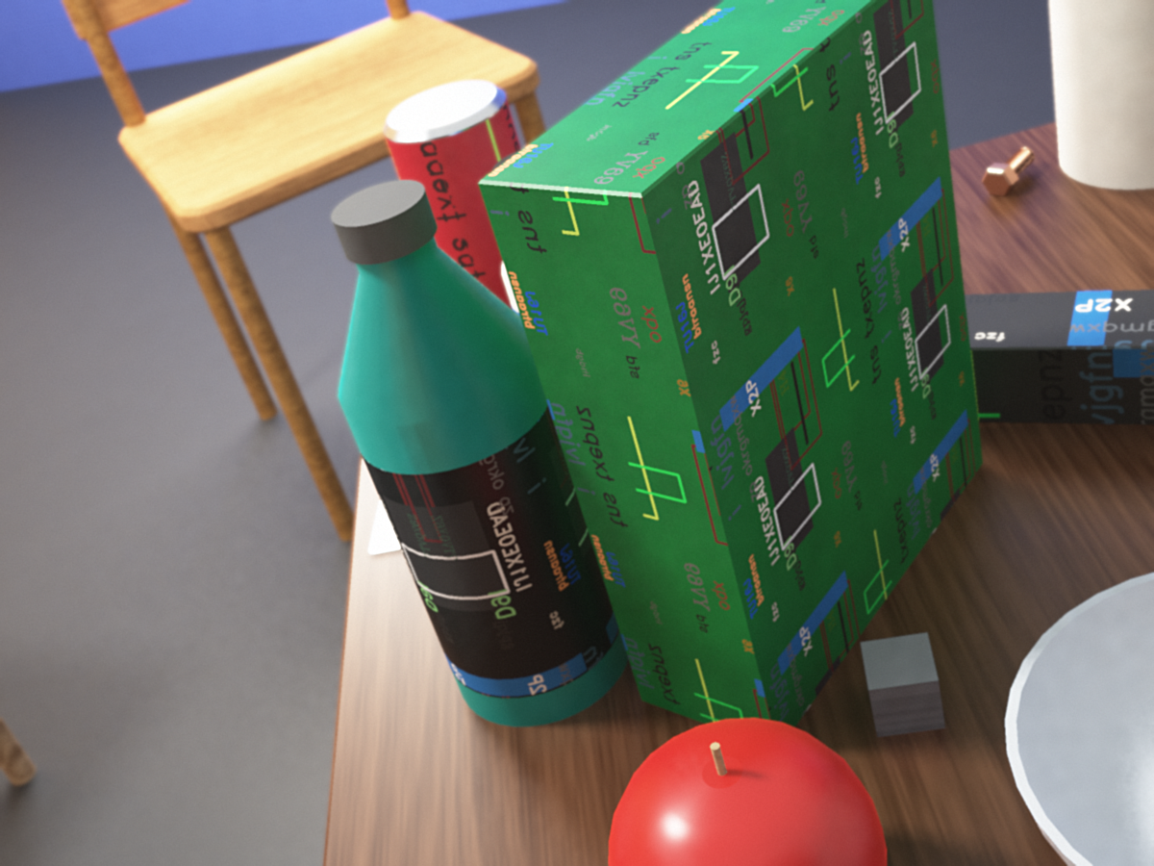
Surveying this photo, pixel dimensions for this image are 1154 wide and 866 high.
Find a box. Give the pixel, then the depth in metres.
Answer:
[751,338], 0.397 metres

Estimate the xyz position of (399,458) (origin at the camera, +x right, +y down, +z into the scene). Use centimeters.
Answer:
(-5.6, 0.8, 43.2)

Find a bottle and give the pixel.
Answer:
[471,470]

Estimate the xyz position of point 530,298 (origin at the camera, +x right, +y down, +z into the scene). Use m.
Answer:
(-0.014, -0.039, 0.395)

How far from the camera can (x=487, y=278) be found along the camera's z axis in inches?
28.37

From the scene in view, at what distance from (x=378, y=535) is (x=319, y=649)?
3.123ft

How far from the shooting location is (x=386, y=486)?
446 mm

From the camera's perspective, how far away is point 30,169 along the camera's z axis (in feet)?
10.833

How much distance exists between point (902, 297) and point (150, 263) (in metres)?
2.347

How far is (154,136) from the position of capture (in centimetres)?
168.7

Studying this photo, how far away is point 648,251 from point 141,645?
1402mm

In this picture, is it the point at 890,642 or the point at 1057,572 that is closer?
the point at 890,642

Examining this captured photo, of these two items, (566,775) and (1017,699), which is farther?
(566,775)

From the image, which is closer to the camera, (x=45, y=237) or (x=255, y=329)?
(x=255, y=329)

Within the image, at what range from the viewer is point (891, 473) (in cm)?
48.7

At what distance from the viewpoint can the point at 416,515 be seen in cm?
44.6

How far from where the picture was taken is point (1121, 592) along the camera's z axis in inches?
16.77

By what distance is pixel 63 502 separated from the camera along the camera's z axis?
193.9cm

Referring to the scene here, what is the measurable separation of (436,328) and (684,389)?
0.086 metres
